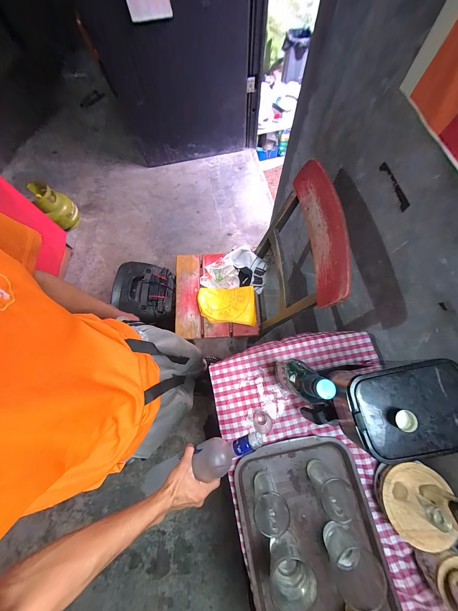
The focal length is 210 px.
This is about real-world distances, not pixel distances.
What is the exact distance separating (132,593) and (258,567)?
102.1 cm

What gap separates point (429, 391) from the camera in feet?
1.093

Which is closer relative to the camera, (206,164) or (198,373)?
(198,373)

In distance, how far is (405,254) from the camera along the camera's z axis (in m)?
0.455

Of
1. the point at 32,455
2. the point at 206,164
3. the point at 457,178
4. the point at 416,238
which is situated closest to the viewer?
the point at 32,455

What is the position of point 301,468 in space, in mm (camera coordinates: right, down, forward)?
(185, 417, 525)

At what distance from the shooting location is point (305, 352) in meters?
0.601

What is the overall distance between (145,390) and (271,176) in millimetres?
1907

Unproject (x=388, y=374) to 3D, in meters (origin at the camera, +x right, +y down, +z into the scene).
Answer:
(0.271, 0.116, 0.349)

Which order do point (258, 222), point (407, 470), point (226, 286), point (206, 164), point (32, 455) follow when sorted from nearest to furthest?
point (32, 455), point (407, 470), point (226, 286), point (258, 222), point (206, 164)

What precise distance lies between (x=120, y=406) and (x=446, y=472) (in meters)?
0.700

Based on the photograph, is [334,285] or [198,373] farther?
[198,373]

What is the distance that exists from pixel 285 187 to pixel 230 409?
0.929 meters

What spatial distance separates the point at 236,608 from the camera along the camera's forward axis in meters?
0.924

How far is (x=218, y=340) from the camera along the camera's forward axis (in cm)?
127.8

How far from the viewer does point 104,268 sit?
1.433 metres

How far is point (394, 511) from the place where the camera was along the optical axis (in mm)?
452

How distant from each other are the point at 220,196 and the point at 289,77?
4.793 feet

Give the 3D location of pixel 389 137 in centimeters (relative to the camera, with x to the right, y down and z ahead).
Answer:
(32.5, -34.0, 41.6)

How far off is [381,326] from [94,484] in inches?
28.77

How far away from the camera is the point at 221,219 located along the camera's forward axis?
1.513 m

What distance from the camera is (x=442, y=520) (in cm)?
36.9

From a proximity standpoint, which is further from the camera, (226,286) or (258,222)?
(258,222)
